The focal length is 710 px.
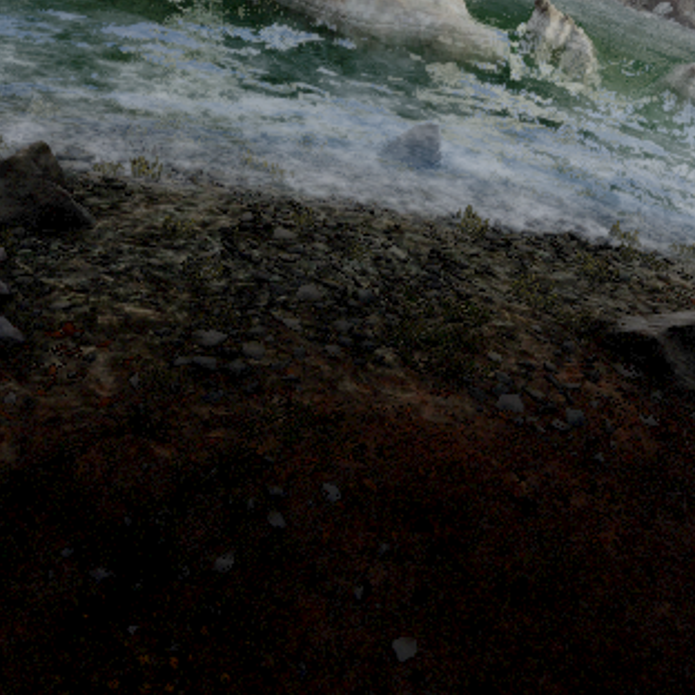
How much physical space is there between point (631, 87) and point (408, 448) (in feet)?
66.9

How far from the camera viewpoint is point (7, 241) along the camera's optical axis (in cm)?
584

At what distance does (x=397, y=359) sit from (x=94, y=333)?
2.23 metres

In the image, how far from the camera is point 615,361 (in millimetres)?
6285

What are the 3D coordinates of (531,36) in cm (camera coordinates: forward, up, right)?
(1992, 921, 541)

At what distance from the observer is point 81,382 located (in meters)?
4.55

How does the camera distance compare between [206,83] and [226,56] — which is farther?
[226,56]

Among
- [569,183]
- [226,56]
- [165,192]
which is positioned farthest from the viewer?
[226,56]

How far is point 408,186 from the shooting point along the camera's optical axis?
400 inches

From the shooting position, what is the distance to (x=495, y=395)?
5.33m

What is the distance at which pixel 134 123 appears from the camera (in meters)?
10.1

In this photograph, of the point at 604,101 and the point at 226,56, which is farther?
the point at 604,101

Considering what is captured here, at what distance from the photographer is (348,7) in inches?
627

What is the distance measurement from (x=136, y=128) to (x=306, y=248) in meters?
4.10

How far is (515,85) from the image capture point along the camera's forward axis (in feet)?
59.8

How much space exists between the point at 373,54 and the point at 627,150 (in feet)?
21.3

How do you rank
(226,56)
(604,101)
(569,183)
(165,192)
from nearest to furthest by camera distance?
1. (165,192)
2. (569,183)
3. (226,56)
4. (604,101)

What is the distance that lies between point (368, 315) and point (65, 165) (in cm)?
433

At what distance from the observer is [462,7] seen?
712 inches

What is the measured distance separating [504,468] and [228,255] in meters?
3.38

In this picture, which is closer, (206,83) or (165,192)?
(165,192)

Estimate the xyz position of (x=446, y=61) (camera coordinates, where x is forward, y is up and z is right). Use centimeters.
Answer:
(1671, 709, 243)

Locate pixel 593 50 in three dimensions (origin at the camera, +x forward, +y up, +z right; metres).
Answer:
(18.59, 8.20, 6.75)
